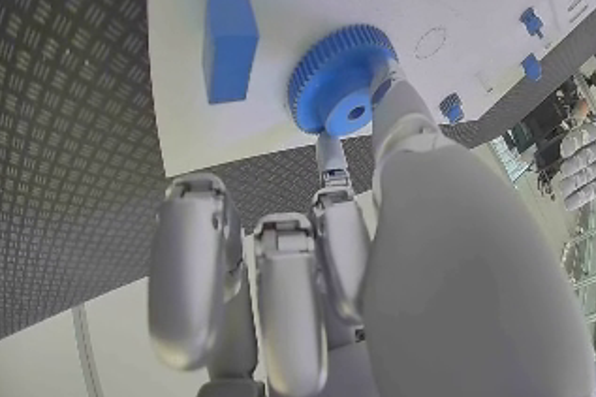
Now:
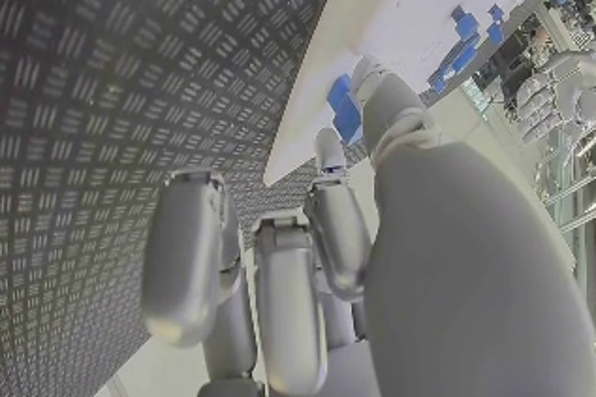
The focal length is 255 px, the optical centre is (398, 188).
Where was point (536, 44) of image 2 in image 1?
[576, 116]
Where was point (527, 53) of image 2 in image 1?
[565, 125]
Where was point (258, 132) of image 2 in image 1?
[129, 61]
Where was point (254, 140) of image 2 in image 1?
[126, 73]
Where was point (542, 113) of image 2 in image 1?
[589, 174]
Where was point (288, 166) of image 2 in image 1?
[206, 147]
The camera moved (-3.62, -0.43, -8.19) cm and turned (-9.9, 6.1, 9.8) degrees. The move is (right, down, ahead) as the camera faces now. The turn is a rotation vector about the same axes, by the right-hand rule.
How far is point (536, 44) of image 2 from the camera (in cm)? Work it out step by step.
In image 1: (576, 116)
Lens distortion: too large to triangulate
Estimated depth ≈ 175.5 cm
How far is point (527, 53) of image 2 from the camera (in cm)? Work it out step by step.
In image 1: (565, 125)
Lens distortion: too large to triangulate
Estimated depth ≈ 179.7 cm
